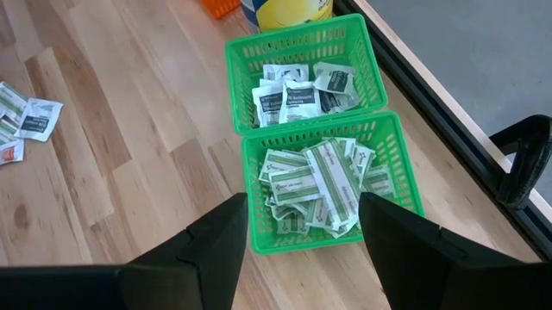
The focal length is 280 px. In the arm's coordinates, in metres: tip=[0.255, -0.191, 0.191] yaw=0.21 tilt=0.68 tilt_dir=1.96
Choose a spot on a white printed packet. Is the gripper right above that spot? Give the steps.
White printed packet: pixel (43, 110)
Going straight down, the gripper lands at: (316, 226)
Gap right in the image ~ -0.363 m
Gap up in the image ~ 0.153 m
Image right, in the arm's axes = (cos(yaw), sin(yaw)) = (cos(0.21), sin(0.21)) = (0.978, 0.208)
Image up, in the arm's axes = (-sin(yaw), cos(yaw)) = (-0.208, 0.978)
Move = gap right * image right + gap up * image up = -0.363 * (0.978, 0.208) + 0.153 * (-0.208, 0.978) = (-0.387, 0.074) m
Goal = tip + move = (0.255, -0.191) + (-0.387, 0.074) = (-0.132, -0.117) m
Distance to move = sqrt((-0.387)**2 + 0.074**2) = 0.394 m
Lined up (within 0.02 m)? 0.394 >= 0.02, so no
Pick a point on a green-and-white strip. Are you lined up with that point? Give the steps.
Green-and-white strip: pixel (280, 160)
Going straight down, the gripper lands at: (316, 226)
Gap right in the image ~ -0.034 m
Gap up in the image ~ 0.065 m
Image right, in the arm's axes = (cos(yaw), sin(yaw)) = (cos(0.21), sin(0.21)) = (0.978, 0.208)
Image up, in the arm's axes = (-sin(yaw), cos(yaw)) = (-0.208, 0.978)
Move = gap right * image right + gap up * image up = -0.034 * (0.978, 0.208) + 0.065 * (-0.208, 0.978) = (-0.047, 0.056) m
Goal = tip + move = (0.255, -0.191) + (-0.047, 0.056) = (0.208, -0.135) m
Distance to move = sqrt((-0.047)**2 + 0.056**2) = 0.073 m
Lined up (within 0.02 m)? 0.073 >= 0.02, so no
